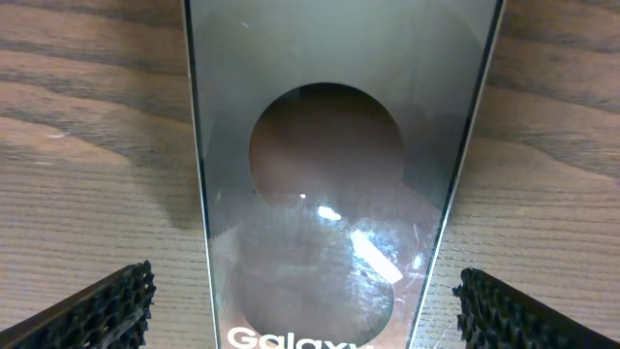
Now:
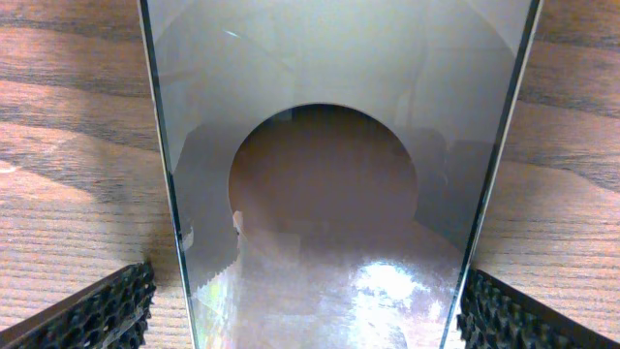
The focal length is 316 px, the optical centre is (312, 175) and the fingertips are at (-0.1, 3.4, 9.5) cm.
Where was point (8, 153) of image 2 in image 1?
[58, 121]
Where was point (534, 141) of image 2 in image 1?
[502, 120]
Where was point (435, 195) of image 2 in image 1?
[418, 161]
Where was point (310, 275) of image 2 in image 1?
[313, 230]
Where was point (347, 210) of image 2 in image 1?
[346, 174]
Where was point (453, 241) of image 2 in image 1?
[433, 203]
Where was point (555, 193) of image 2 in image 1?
[519, 165]
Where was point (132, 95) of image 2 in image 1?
[169, 73]
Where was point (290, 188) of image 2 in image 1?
[299, 154]
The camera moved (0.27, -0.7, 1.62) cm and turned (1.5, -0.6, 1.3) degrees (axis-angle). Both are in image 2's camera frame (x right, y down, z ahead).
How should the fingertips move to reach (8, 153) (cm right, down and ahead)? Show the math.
Match in image 1: (58, 121)
Lens distortion: small
Without the rotation = (58, 121) rotated by (-1.5, 0.6, -1.3) degrees = (63, 136)
Shift in x = 63 - 8 = 55 px
Pixels from centre = 63 - 312 = -249 px
Depth = (focal length * move right - pixels from centre * move ahead) / shift = (316 * 0.27 - (-249) * 1.62) / 55 = (85.32 - (-403.38)) / 55 = 488.7 / 55 = 8.9 cm
Right of the camera: about -8.7 cm
Down from the camera: about -0.6 cm
From the fingertips = (right, down, depth) - fingertips = (-8.7, -0.6, 8.9) - (-0.1, 3.4, 9.5) = (-8.6, -4.0, -0.6) cm
Between the fingers? no
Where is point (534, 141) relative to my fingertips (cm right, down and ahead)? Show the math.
Match in image 1: (502, 120)
Lens distortion: small
Without the rotation = (502, 120) rotated by (-1.5, 0.6, -1.3) degrees = (504, 124)
Shift in x = 504 - 534 = -30 px
Pixels from centre = 504 - 312 = 192 px
Depth = (focal length * move right - pixels from centre * move ahead) / shift = (316 * 0.27 - 192 * 1.62) / (-30) = (85.32 - 311.04) / (-30) = -225.72 / (-30) = 7.5 cm
Right of the camera = (x - centre x) * depth / focal length = (534 - 312) * 7.5 / 316 = 5.3 cm
Down from the camera = (y - centre y) * depth / focal length = (141 - 175) * 7.5 / 316 = -0.8 cm
From the fingertips = (right, down, depth) - fingertips = (5.3, -0.8, 7.5) - (-0.1, 3.4, 9.5) = (5.4, -4.2, -2.0) cm
Between the fingers? no
